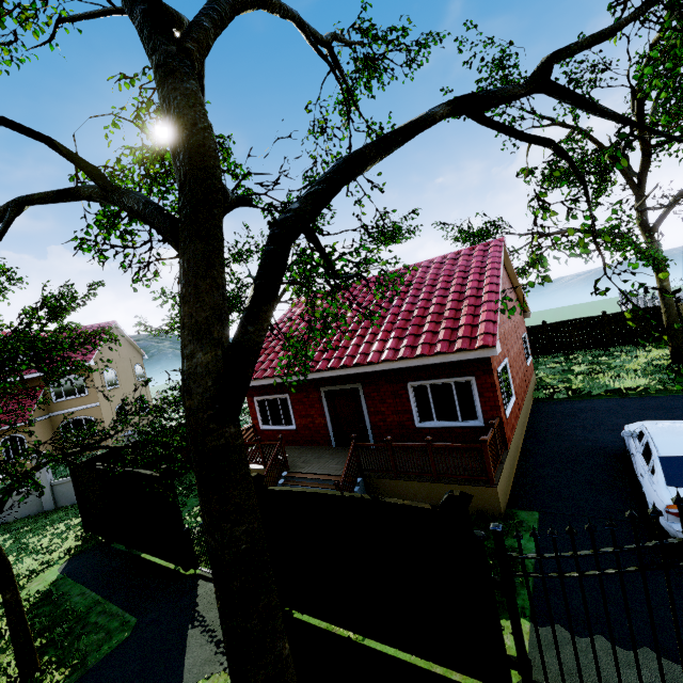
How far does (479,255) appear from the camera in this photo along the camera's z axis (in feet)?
41.1

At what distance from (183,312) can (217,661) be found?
638 centimetres

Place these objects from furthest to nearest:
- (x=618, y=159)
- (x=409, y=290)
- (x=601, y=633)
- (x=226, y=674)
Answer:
(x=618, y=159) → (x=409, y=290) → (x=226, y=674) → (x=601, y=633)

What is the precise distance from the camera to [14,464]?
13.1 ft

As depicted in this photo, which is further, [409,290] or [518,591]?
[409,290]

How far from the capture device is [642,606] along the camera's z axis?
5.03 m

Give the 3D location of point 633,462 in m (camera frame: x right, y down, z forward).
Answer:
(6.90, 2.86, 8.07)

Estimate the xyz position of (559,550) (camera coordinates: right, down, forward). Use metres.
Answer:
(4.09, 3.91, 6.41)

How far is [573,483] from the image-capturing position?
328 inches

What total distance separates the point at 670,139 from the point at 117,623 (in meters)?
12.8

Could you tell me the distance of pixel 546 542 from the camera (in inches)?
262

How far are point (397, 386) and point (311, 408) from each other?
372 cm

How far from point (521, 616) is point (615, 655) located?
1819mm

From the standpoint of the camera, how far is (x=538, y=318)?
57.2 m

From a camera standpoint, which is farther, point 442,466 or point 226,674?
point 442,466

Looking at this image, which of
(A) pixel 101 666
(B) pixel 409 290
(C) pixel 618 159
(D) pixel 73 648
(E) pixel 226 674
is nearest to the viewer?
(E) pixel 226 674

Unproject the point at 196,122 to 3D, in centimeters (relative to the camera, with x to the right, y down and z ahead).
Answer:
(-131, -199, 309)

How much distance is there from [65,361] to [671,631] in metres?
10.0

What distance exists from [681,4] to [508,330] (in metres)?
9.41

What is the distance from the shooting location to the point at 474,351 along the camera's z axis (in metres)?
8.73

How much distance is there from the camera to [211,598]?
23.9 feet

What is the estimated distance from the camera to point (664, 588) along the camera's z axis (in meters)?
5.23
